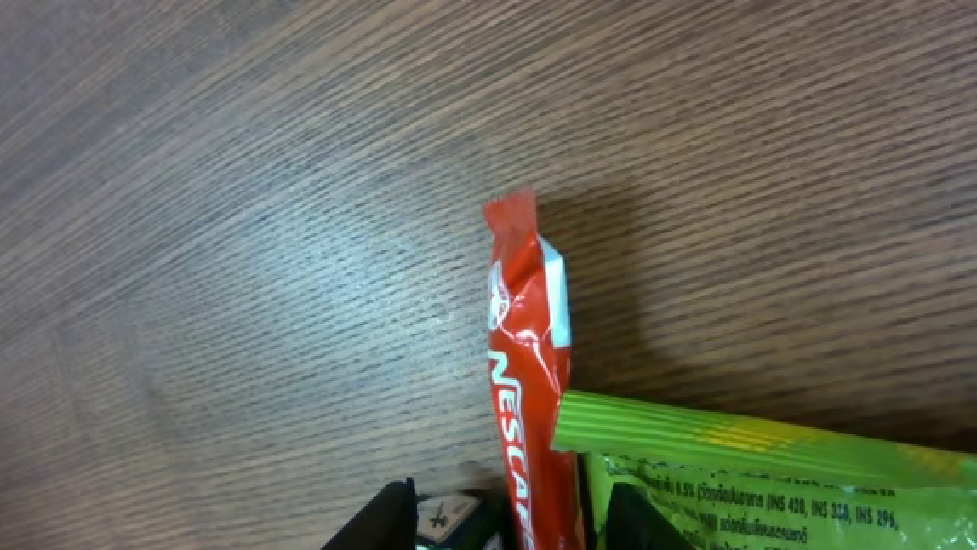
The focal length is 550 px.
**Question:** With the green bag @ x=843, y=521 as the reference, is the red packet @ x=528, y=292 to its left or right in the image?
**Answer:** left

**Question:** Within the camera frame, is the red packet @ x=528, y=292 situated up or down from the green bag @ x=843, y=521?
**Answer:** up

